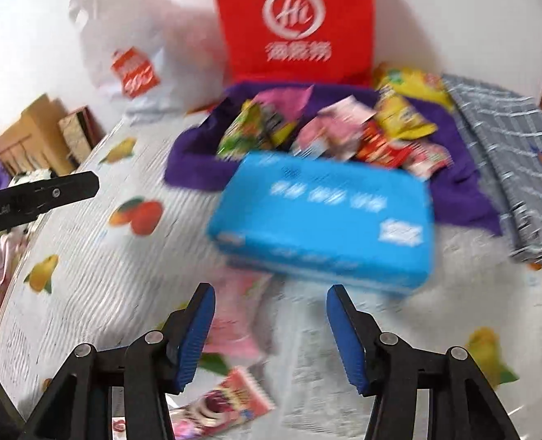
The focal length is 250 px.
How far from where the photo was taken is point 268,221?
16.6 cm

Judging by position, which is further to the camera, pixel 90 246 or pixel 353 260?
pixel 90 246

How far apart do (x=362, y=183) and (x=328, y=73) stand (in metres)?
0.252

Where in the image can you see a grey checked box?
(523, 180)

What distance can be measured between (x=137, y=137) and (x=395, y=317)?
0.457 meters

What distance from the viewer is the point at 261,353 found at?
164 millimetres

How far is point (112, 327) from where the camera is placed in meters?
0.182

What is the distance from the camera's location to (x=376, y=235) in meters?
0.148

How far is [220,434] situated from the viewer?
125 mm

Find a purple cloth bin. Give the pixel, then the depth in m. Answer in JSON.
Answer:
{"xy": [192, 160], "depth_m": 0.255}

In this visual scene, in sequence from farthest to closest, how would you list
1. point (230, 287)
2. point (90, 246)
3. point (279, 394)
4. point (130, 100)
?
point (130, 100)
point (90, 246)
point (230, 287)
point (279, 394)

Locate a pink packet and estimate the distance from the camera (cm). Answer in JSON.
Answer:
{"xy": [237, 315], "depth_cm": 16.6}

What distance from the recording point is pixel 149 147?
0.355 meters

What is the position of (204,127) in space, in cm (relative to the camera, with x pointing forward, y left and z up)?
(29.2, 8.3, 11.5)

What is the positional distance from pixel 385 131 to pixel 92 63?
50.2 cm

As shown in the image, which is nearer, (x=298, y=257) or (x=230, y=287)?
(x=298, y=257)

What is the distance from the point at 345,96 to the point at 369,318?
0.344 meters

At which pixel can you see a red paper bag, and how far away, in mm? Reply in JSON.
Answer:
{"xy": [294, 17], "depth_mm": 268}

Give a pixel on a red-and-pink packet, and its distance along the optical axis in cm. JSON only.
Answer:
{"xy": [220, 405], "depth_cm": 12.3}

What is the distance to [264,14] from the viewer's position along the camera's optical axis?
10.72 inches

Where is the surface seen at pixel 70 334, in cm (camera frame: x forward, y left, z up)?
(17.8, 20.8, -11.7)

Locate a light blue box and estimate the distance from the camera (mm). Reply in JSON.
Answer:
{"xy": [322, 221], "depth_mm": 159}

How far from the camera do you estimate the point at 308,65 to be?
32.6 centimetres
